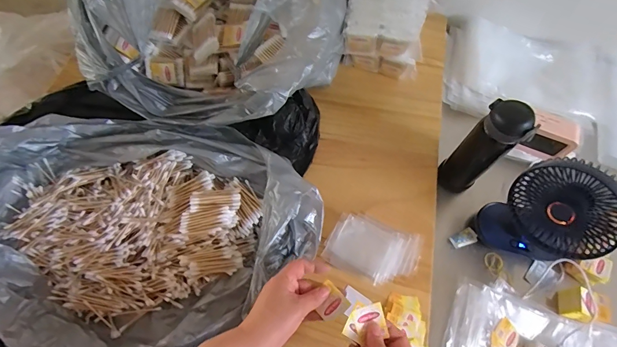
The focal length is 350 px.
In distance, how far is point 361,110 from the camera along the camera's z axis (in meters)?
0.71

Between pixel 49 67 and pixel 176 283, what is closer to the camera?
pixel 176 283

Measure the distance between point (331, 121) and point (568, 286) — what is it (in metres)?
0.50

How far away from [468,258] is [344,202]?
0.25 metres

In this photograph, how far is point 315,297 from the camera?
16.75 inches

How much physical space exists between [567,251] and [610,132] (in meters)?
0.39

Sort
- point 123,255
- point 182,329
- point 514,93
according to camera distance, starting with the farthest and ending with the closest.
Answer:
point 514,93
point 123,255
point 182,329

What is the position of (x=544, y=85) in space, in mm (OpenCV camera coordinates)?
(517, -193, 759)

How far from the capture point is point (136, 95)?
0.61m

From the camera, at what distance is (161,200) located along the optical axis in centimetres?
54.7

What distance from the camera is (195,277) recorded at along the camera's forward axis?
1.611 ft

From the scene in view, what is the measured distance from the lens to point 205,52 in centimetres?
62.3

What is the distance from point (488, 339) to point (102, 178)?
664mm

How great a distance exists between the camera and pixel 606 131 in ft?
2.39

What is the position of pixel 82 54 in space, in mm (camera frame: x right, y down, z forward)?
(-396, -208, 608)

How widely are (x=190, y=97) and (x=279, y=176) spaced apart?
0.26 metres

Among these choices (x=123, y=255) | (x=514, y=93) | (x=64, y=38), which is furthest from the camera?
(x=64, y=38)

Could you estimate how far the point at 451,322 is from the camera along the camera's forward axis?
1.767 feet

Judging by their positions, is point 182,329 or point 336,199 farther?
point 336,199

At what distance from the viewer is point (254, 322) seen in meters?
0.39

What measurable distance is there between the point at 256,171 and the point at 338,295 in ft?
0.75

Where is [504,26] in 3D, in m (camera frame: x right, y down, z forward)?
(0.449, -0.338, 0.796)

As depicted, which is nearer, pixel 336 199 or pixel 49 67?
pixel 336 199
